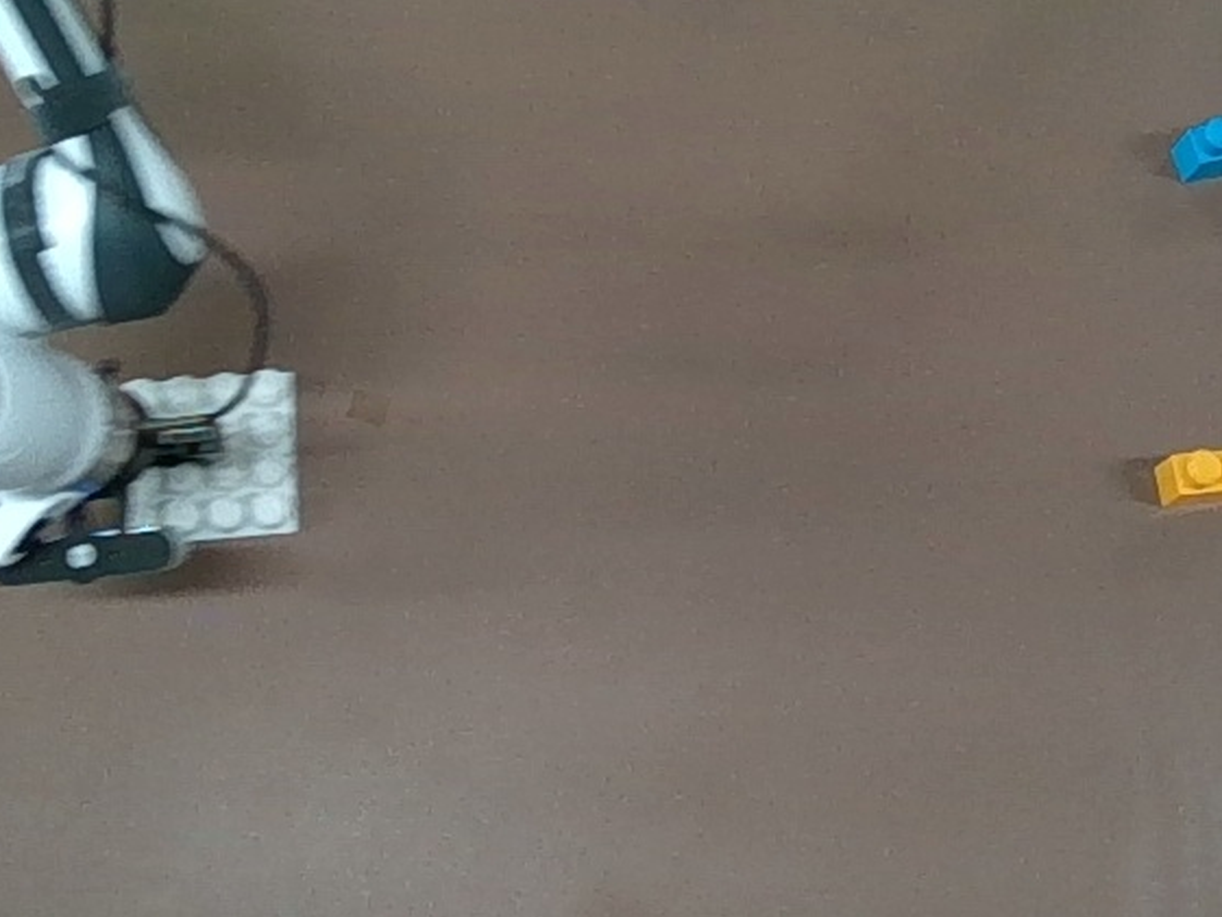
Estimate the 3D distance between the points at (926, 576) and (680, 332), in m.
0.267
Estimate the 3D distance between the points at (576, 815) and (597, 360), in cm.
34.5
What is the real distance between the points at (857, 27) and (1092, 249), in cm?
27.5
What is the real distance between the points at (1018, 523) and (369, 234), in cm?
56.1
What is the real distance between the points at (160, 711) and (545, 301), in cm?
42.6
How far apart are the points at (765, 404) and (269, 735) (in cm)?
44.9
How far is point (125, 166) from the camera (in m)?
0.755
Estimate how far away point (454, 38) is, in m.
1.218
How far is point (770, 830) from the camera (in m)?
1.010
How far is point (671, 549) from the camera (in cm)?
107.6
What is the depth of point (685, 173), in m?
1.177
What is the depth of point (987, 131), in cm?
118.8
